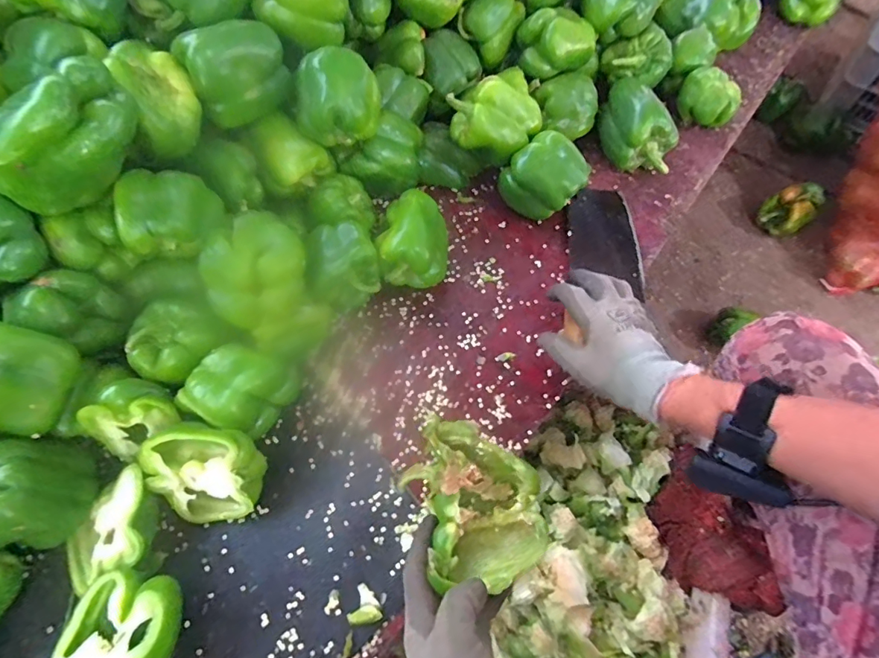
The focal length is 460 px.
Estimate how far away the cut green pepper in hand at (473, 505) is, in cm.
36.9
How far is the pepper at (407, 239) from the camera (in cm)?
54.1
